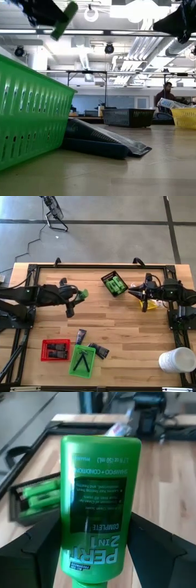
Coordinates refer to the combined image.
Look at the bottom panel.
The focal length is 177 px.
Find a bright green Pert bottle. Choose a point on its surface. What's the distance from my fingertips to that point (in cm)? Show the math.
Where the fingertips would meet: pixel (93, 522), depth: about 11.0 cm
Bright green Pert bottle: pixel (99, 490), depth: about 7.9 cm
Forward = object depth - fingertip depth = 7.9 - 11.0 = -3.1 cm
Right of the fingertips: about 0.0 cm
Down from the fingertips: about -2.0 cm
Total distance = sqrt(forward^2 + right^2 + down^2) = sqrt((-3.1)^2 + 0.0^2 + (-2.0)^2) = 3.7 cm
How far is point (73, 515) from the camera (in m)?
0.085
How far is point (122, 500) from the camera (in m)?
0.082
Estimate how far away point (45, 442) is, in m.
0.670
